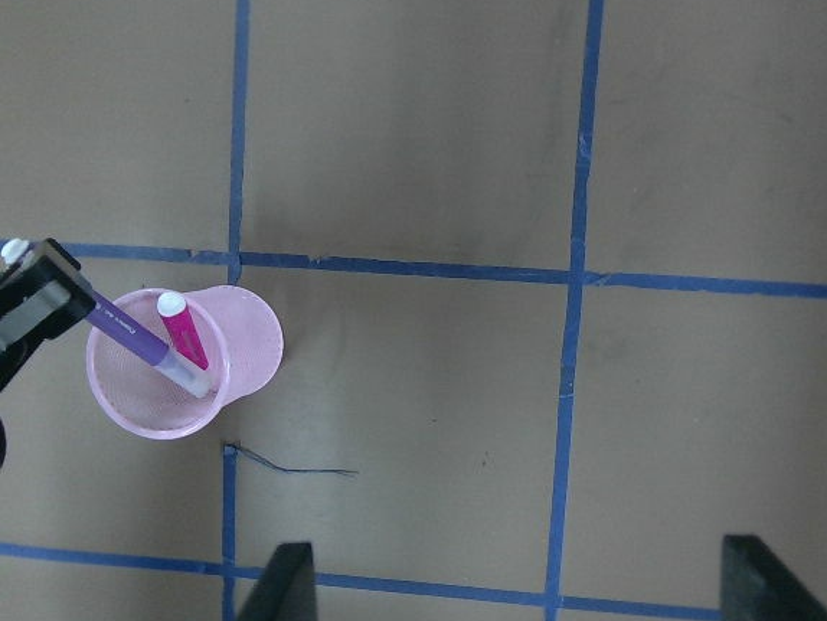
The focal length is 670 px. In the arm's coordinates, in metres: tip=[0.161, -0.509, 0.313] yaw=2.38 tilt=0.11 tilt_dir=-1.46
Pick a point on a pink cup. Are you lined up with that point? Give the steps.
Pink cup: at (238, 327)
Spot straight below the gripper: (521, 375)
Offset right in the picture: about -0.175 m
Offset up in the picture: about 0.042 m
Picture right, in the arm's axes = (cos(yaw), sin(yaw)) = (cos(2.38), sin(2.38)) = (-0.724, 0.690)
Picture up, in the arm's axes = (-sin(yaw), cos(yaw)) = (-0.690, -0.724)
Move = offset right * picture right + offset up * picture up = -0.175 * (-0.724, 0.690) + 0.042 * (-0.690, -0.724) = (0.098, -0.151) m
Target = tip + move = (0.161, -0.509) + (0.098, -0.151) = (0.259, -0.660) m
Distance to move = sqrt(0.098^2 + (-0.151)^2) = 0.180 m
Lined up (within 0.02 m)? 0.180 >= 0.02, so no
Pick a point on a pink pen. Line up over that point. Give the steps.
Pink pen: at (170, 304)
Spot straight below the gripper: (521, 375)
Offset right in the picture: about -0.196 m
Offset up in the picture: about 0.058 m
Picture right, in the arm's axes = (cos(yaw), sin(yaw)) = (cos(2.38), sin(2.38)) = (-0.724, 0.690)
Picture up, in the arm's axes = (-sin(yaw), cos(yaw)) = (-0.690, -0.724)
Move = offset right * picture right + offset up * picture up = -0.196 * (-0.724, 0.690) + 0.058 * (-0.690, -0.724) = (0.102, -0.177) m
Target = tip + move = (0.161, -0.509) + (0.102, -0.177) = (0.263, -0.686) m
Distance to move = sqrt(0.102^2 + (-0.177)^2) = 0.204 m
Lined up before moving (within 0.02 m)? 0.204 >= 0.02, so no
